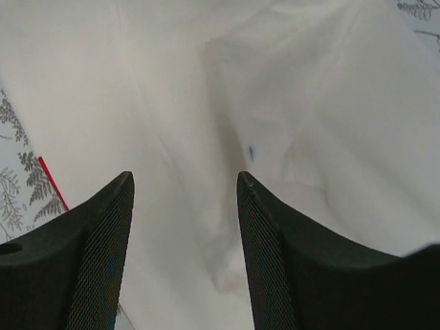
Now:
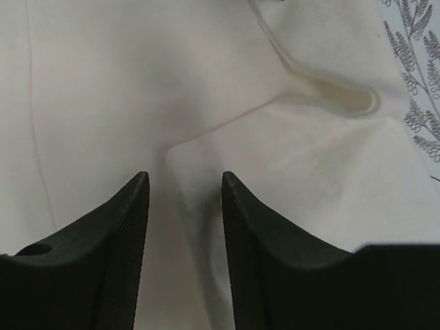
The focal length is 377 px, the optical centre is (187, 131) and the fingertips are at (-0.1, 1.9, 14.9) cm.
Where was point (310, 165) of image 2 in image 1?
[308, 40]
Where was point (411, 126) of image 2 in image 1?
out of view
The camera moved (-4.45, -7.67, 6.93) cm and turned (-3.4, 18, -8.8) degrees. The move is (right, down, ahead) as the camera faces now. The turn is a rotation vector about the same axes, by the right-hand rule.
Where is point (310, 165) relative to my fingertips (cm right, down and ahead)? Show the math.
Same point in image 1: (308, 40)
Lens distortion: small
With the camera's turn undone = (308, 40) rotated by (3.4, -18, 8.8) degrees = (200, 32)
Disparity in y = 32 - 165 = -133 px
Pixels from centre = 32 - 131 = -99 px
Depth = (focal length * move down - pixels from centre * move ahead) / disparity = (377 * (-7.67) - (-99) * 6.93) / (-133) = (-2891.59 - (-686.07)) / (-133) = -2205.52 / (-133) = 16.6 cm
Right of the camera = (x - centre x) * depth / focal length = (310 - 187) * 16.6 / 377 = 5.4 cm
Down from the camera = (y - centre y) * depth / focal length = (165 - 131) * 16.6 / 377 = 1.5 cm
From the fingertips = (right, down, depth) - fingertips = (5.4, 1.5, 16.6) - (-0.1, 1.9, 14.9) = (5.5, -0.4, 1.7) cm
Would closing now pinch that exact spot? no
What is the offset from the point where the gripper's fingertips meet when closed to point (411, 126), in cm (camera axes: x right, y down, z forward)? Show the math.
Same point in image 1: out of view, so can't triangulate
Estimated depth ~ 17.4 cm
Right of the camera ~ 10.5 cm
Down from the camera ~ -0.2 cm
From the fingertips = (right, down, depth) - fingertips = (10.5, -0.2, 17.4) - (-0.1, 1.9, 14.9) = (10.6, -2.1, 2.5) cm
Would closing now pinch that exact spot? no
